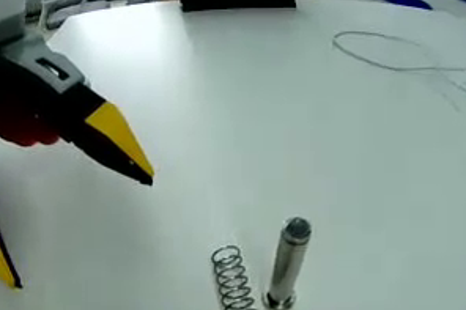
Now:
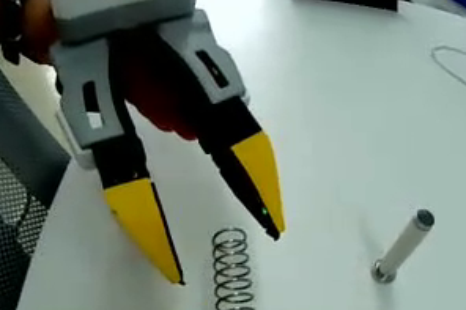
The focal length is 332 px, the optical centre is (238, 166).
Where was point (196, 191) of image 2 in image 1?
[63, 235]
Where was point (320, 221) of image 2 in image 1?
[198, 247]
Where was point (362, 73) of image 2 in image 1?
[252, 74]
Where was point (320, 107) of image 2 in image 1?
[201, 119]
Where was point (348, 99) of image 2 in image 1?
[234, 104]
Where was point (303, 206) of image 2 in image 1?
[177, 234]
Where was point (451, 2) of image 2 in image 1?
out of view
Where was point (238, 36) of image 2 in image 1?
[121, 62]
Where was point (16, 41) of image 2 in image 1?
out of view
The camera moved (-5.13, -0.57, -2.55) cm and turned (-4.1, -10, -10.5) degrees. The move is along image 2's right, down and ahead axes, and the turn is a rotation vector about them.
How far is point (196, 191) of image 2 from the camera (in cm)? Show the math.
Match in image 1: (63, 235)
Lens distortion: too large to triangulate
Depth by eye ≈ 22.7 cm
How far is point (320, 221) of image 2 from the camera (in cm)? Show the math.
Match in image 1: (198, 247)
Lens distortion: small
Corrected for the turn = (198, 247) rotated by (4.1, 10, 10.5) degrees = (244, 219)
Shift in x = 244 - 320 = -76 px
Pixels from centre = 244 - 238 = 6 px
Depth = (focal length * move right - pixels from centre * move ahead) / shift = (332 * (-5.13) - 6 * (-2.55)) / (-76) = (-1703.16 - (-15.3)) / (-76) = -1687.86 / (-76) = 22.2 cm
